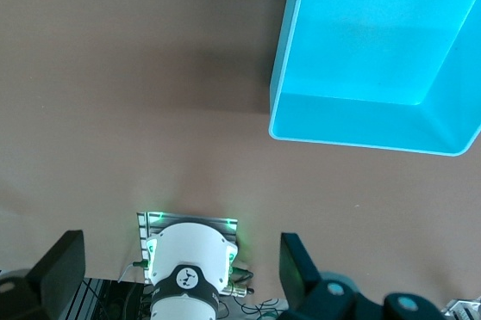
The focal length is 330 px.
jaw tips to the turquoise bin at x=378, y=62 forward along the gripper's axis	28.9 cm
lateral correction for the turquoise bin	right by 24.2 cm
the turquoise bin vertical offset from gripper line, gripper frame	up by 10.4 cm
